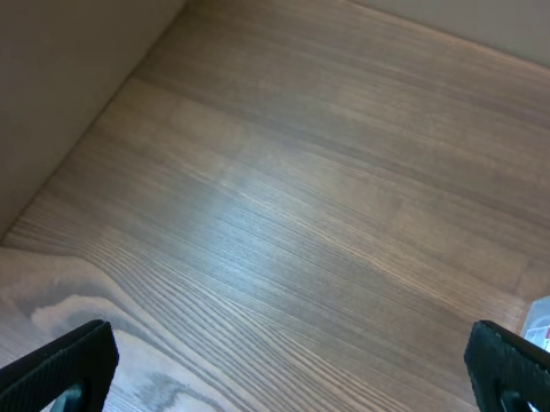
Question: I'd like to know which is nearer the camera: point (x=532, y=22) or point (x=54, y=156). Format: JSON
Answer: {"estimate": "point (x=532, y=22)"}

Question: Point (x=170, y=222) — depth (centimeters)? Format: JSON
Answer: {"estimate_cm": 51.3}

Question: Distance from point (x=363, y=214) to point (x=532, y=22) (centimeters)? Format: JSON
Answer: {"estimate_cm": 34.3}

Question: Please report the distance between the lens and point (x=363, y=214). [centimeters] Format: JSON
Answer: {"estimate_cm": 47.7}

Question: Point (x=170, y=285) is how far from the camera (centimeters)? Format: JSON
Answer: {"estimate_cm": 48.3}

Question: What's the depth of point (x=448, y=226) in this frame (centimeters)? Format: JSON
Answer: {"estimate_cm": 45.5}

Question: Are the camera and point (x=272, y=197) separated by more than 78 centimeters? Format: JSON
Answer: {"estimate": false}

